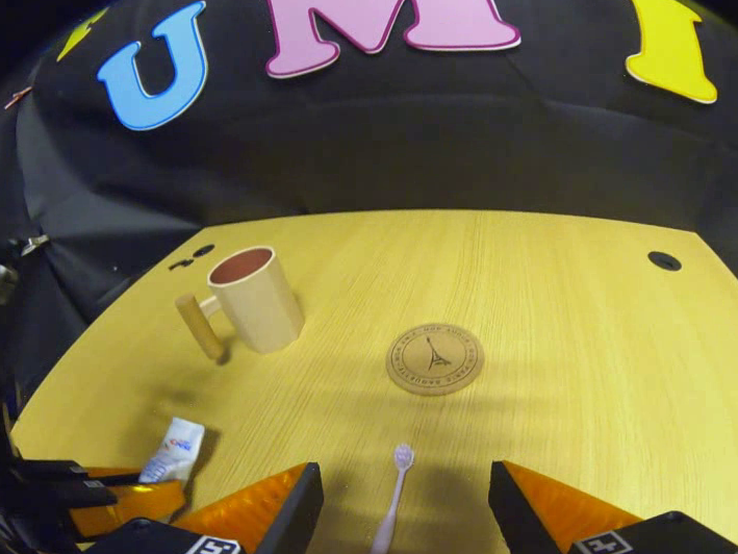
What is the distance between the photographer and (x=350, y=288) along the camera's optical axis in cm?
42.0

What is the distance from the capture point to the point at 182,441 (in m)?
0.225

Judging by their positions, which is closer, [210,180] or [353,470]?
[353,470]

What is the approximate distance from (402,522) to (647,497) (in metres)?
0.189

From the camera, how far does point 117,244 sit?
2.533 ft

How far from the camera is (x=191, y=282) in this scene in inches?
20.70

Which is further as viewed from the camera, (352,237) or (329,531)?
(352,237)

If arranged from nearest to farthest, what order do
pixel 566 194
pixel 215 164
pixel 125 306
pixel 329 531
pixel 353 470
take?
pixel 329 531 < pixel 353 470 < pixel 566 194 < pixel 125 306 < pixel 215 164

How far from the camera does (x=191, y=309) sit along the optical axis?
30.5 cm

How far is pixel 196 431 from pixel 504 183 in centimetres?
54.8

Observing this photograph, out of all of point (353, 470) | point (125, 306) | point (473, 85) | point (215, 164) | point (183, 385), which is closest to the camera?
point (353, 470)

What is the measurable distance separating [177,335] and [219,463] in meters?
0.239

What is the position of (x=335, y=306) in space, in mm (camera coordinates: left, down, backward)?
(40, 39, -394)

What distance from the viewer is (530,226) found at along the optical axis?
485mm

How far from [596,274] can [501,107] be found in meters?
0.292

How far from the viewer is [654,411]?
184 millimetres

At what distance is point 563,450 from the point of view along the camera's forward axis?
0.185 meters

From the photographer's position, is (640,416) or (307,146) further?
(307,146)

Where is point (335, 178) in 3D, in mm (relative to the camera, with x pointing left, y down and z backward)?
(61, -203, -581)

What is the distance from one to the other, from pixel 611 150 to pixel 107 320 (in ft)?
2.957

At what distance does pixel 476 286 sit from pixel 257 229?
47.3 centimetres

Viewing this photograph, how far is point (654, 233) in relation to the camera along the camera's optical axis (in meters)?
0.412

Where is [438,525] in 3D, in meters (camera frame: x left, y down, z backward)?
(-0.044, 0.183, -0.159)
